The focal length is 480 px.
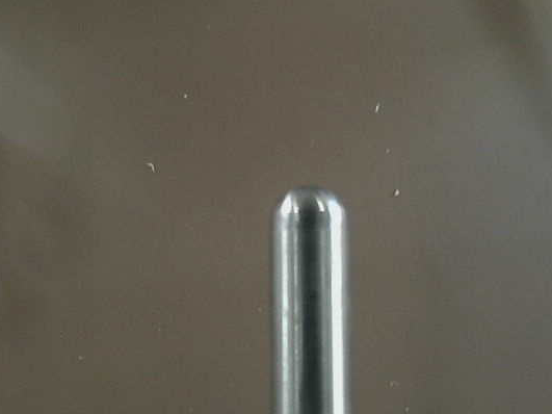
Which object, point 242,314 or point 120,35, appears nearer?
point 242,314

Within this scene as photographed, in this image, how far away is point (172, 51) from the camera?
0.38 metres

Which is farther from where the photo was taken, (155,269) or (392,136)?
(392,136)

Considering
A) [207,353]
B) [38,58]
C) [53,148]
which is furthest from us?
[38,58]

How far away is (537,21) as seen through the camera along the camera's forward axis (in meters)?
0.40

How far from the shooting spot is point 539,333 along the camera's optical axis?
31.8 cm

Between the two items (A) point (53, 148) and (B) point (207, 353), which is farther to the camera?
(A) point (53, 148)

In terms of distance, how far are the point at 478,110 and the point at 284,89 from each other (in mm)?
149

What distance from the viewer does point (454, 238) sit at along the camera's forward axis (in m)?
0.34

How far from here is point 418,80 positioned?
377mm

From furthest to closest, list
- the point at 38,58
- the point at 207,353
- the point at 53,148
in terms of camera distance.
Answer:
the point at 38,58 > the point at 53,148 > the point at 207,353

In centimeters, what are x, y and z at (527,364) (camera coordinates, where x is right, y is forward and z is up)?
(16.4, 31.2, -10.3)

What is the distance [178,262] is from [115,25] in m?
0.20

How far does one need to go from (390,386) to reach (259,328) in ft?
0.30

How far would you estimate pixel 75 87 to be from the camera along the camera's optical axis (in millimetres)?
364

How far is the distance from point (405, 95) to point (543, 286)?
0.552 feet

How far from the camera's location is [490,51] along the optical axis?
0.39 m

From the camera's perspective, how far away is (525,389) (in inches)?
12.07

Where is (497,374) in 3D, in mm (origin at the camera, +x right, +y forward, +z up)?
(143, 309, -108)

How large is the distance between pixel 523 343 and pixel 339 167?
17.0 centimetres

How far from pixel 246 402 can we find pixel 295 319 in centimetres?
16.5

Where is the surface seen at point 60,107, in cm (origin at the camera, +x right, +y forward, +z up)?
(-15.9, 35.9, 7.3)

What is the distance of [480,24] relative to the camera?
1.299ft
